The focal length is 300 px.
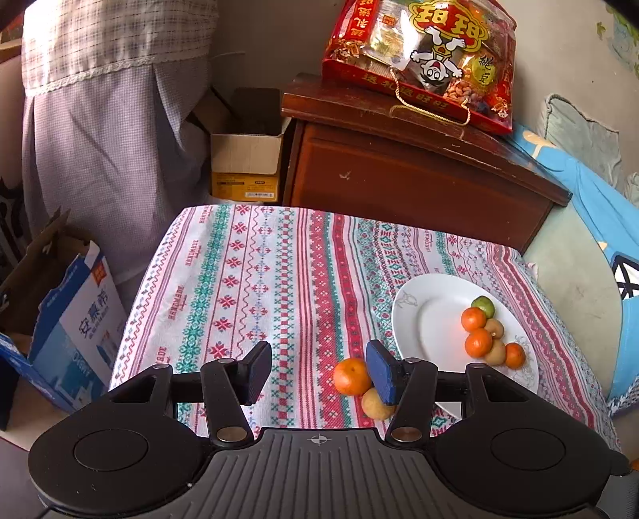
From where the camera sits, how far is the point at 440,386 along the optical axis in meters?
0.09

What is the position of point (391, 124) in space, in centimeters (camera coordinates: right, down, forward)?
(8.6, -18.2, 31.7)

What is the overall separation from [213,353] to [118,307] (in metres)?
0.37

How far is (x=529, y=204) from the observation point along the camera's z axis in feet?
1.32

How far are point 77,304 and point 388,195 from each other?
497 millimetres

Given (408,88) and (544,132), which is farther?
(544,132)

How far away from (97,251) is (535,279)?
0.76 m

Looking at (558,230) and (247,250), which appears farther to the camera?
(558,230)

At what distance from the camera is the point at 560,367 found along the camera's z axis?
0.29 meters

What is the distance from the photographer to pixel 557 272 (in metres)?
0.40

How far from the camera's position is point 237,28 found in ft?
1.69

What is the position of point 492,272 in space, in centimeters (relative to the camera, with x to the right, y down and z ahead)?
(27.3, -0.6, 41.9)

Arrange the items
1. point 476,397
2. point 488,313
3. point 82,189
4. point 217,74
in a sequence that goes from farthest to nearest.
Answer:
point 217,74 → point 82,189 → point 488,313 → point 476,397

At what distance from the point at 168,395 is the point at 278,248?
0.29 meters

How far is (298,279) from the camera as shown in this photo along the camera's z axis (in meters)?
0.33

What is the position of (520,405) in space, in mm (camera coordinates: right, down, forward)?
(55, 35, 62)

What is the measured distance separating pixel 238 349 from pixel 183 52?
44.7 cm

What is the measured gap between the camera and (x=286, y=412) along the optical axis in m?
0.22

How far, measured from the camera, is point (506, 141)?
528mm

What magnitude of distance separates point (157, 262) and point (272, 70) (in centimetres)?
59.1

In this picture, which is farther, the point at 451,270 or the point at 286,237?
the point at 451,270

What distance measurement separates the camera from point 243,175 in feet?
1.67

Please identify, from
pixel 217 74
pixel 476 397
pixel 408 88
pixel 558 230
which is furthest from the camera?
pixel 217 74
